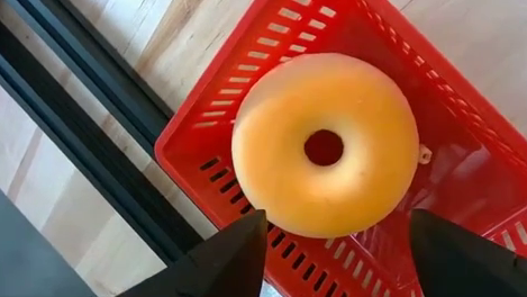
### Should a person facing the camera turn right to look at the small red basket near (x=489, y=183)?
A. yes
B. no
B

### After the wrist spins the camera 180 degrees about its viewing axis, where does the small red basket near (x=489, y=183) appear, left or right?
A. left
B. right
A

